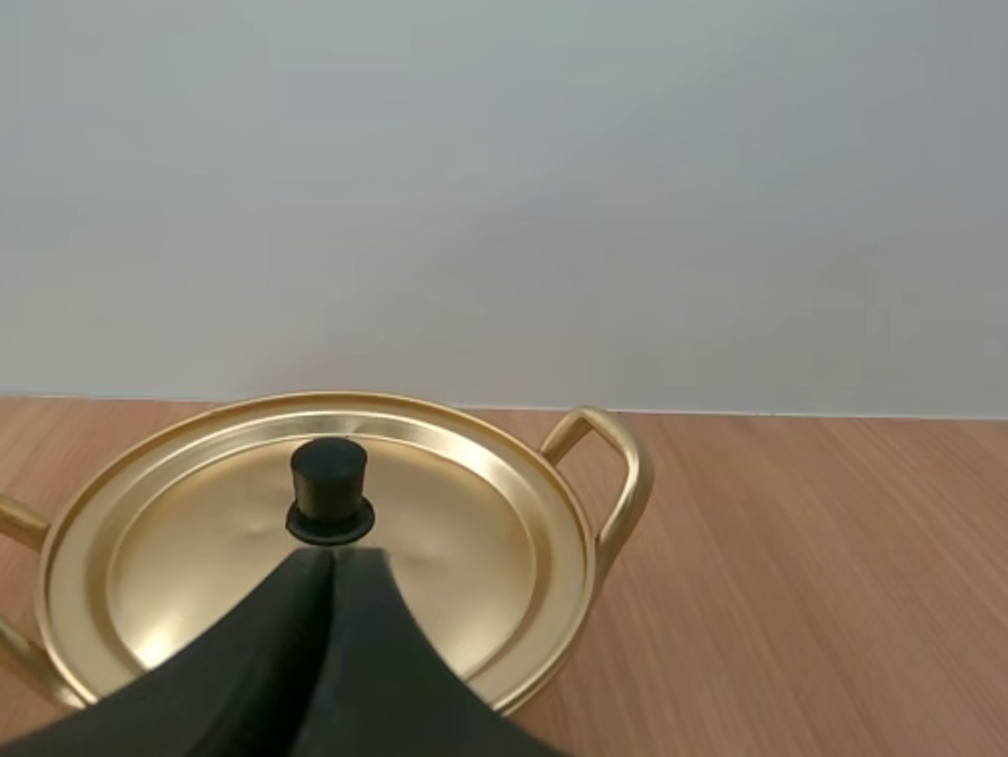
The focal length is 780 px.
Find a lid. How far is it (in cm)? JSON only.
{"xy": [430, 528], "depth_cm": 24.7}
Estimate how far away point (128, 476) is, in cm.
26.9
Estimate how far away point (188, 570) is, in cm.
22.5
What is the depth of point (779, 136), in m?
0.378
